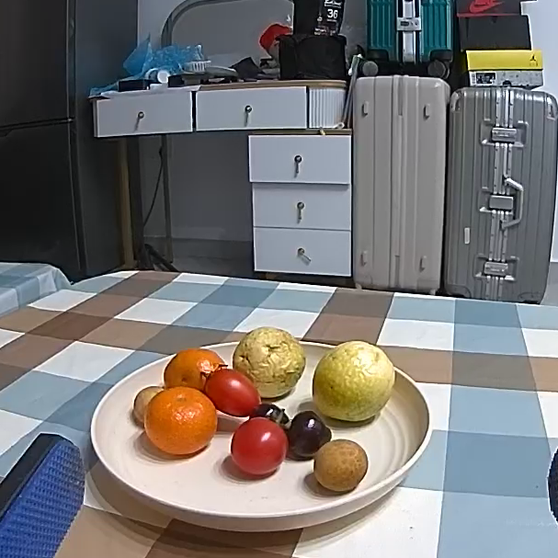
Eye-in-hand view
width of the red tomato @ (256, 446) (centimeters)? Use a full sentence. Side to side, the width of the red tomato @ (256, 446) is about 3.1 cm.
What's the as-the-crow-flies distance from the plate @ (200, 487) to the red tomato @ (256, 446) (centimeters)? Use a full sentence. Between the plate @ (200, 487) and the red tomato @ (256, 446), the distance is 3.9 cm.
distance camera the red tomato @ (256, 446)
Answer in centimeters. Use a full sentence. The red tomato @ (256, 446) lies at roughly 28.8 cm from the camera.
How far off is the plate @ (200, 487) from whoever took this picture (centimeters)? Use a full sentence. The distance between the lens and the plate @ (200, 487) is 28.5 cm.
